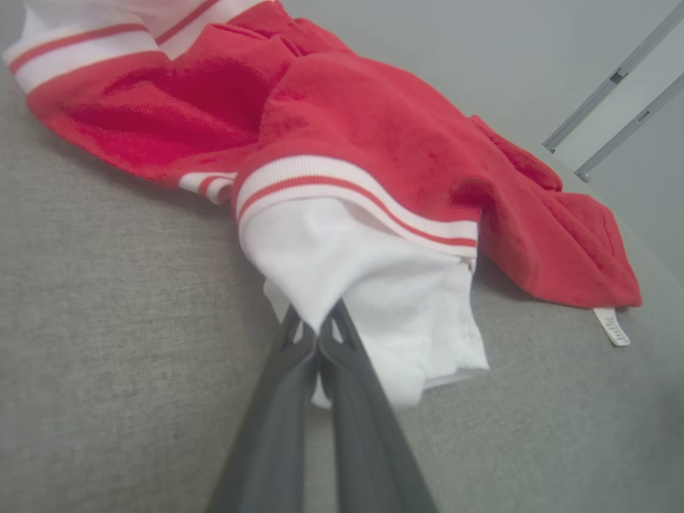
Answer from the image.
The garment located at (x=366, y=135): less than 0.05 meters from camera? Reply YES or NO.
NO
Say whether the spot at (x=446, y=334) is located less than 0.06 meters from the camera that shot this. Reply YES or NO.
NO
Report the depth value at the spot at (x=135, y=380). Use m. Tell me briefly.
About 0.100 meters from the camera.
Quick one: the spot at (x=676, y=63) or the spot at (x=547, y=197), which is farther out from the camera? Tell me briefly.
The spot at (x=676, y=63), it's more distant.
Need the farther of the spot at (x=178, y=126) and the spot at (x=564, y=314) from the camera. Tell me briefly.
I'd go with the spot at (x=564, y=314).
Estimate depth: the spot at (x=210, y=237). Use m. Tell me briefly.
I'd estimate 0.138 meters.
